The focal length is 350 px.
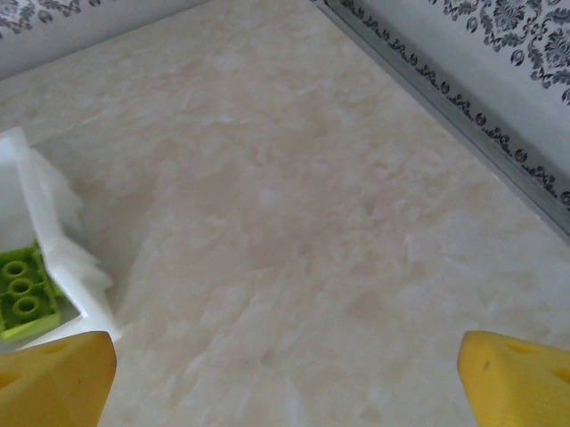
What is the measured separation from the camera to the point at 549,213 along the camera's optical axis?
1.027 ft

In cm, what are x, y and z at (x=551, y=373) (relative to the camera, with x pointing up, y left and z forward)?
(-3.1, -5.2, 6.8)

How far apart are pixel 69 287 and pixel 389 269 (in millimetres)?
228

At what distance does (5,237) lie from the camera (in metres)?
0.316

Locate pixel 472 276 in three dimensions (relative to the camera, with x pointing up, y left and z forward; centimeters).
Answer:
(-4.6, -14.6, 27.1)

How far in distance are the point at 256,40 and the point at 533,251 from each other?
1.223 ft

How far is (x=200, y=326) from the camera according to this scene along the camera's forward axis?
269 mm

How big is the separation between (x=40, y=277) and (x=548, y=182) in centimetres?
45.9

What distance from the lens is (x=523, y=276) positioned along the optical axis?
0.878ft

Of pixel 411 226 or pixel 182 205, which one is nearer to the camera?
pixel 411 226

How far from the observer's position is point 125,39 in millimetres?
452

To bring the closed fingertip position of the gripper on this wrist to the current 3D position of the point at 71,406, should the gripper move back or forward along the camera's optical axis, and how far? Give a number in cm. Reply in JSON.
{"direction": "back", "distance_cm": 1.7}

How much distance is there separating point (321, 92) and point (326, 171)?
10.4 centimetres

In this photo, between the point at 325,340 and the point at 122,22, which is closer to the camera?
the point at 325,340

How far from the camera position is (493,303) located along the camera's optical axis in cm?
26.0

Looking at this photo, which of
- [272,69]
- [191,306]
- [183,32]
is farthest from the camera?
[183,32]

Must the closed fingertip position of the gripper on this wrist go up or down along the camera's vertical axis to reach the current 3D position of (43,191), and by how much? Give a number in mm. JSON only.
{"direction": "up", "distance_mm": 54}

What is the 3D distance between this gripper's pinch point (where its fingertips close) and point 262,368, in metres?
0.175

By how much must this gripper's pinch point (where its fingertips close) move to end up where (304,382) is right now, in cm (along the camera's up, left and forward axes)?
(-8.1, -1.3, 15.1)

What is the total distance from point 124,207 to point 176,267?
85mm

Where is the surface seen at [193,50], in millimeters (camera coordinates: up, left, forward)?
(207, 113, 430)

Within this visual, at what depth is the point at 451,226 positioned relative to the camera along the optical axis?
0.292 m

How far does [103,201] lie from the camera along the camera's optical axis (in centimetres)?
33.2

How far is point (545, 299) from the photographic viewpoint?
25.8 cm

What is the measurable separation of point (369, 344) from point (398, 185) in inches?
5.61

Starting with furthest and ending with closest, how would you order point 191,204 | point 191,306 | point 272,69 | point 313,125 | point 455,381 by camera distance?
point 272,69 > point 313,125 > point 191,204 > point 191,306 > point 455,381

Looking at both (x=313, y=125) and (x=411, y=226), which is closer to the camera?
(x=411, y=226)
